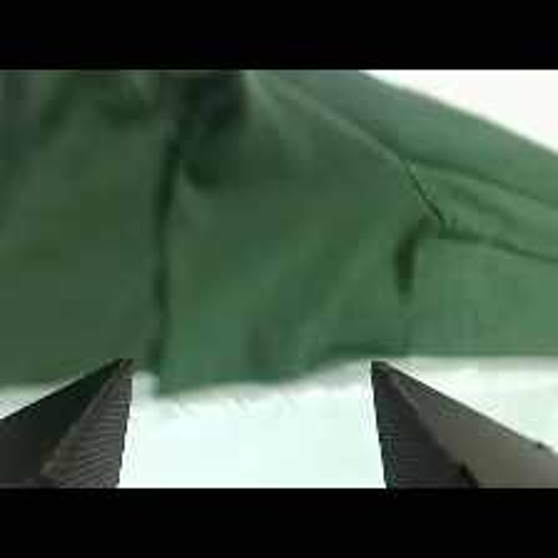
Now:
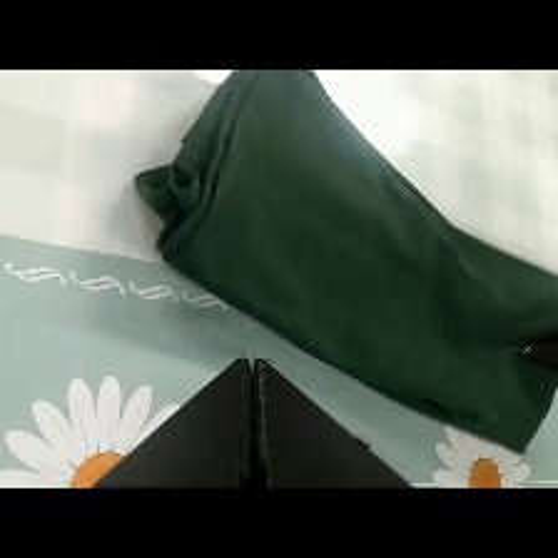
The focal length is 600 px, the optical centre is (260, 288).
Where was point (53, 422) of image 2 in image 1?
out of view
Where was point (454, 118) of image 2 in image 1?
out of view
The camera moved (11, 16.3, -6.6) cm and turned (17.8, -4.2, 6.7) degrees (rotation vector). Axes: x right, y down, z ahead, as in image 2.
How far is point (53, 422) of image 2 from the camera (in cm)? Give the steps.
Match in image 1: out of view, so can't triangulate
Estimated depth ≈ 31.7 cm
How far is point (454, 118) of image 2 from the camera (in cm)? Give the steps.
Match in image 1: out of view, so can't triangulate
Estimated depth ≈ 55.3 cm
